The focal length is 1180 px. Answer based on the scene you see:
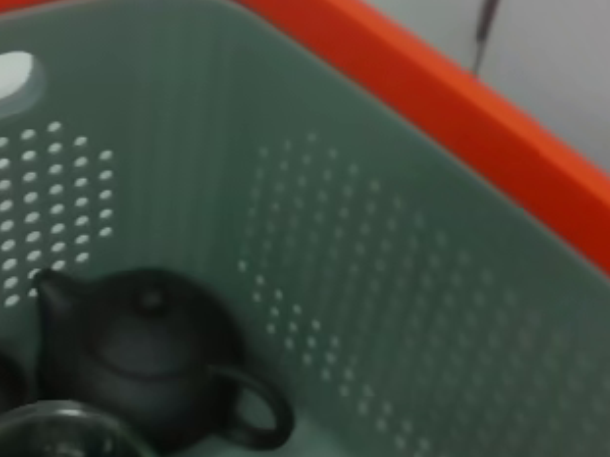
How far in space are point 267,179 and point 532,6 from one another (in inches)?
4.46

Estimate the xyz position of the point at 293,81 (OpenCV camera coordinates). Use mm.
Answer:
(-4, -50, 402)

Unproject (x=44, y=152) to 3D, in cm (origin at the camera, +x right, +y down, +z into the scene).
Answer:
(-9.4, -2.8, 42.6)

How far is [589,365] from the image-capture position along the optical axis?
356 mm

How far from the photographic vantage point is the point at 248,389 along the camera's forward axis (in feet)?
1.557

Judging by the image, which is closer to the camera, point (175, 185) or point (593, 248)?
point (593, 248)

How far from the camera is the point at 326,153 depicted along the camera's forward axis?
1.327 feet

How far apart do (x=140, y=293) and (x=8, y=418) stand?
0.217 feet

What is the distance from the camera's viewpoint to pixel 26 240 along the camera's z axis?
449 millimetres

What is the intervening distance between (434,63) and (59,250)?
0.180 metres

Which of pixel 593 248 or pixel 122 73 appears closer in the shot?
pixel 593 248

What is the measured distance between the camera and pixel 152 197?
46.7cm

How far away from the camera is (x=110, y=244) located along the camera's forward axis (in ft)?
1.561

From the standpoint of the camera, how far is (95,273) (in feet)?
1.576

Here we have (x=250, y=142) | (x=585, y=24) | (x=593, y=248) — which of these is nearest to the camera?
(x=593, y=248)

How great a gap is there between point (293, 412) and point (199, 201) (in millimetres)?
90

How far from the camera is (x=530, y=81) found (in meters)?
0.411
